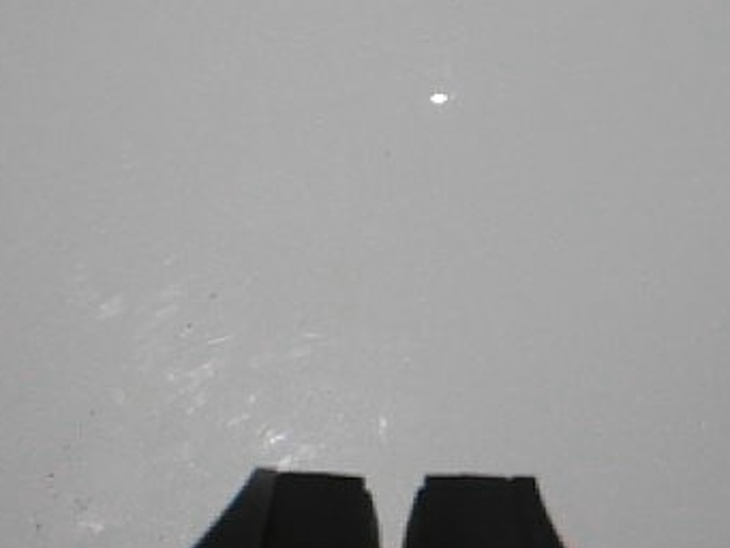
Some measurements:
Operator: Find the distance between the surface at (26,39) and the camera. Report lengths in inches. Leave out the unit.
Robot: 23.2
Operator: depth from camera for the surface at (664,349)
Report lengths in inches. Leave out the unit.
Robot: 15.8
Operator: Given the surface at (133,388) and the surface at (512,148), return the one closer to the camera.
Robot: surface at (133,388)
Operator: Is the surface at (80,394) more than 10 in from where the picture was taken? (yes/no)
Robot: Yes.
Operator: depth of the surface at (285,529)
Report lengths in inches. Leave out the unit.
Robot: 4.1
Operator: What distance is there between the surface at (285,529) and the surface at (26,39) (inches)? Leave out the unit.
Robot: 21.3
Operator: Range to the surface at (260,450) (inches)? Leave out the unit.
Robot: 15.1
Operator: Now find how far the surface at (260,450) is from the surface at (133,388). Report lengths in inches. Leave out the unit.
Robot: 2.4
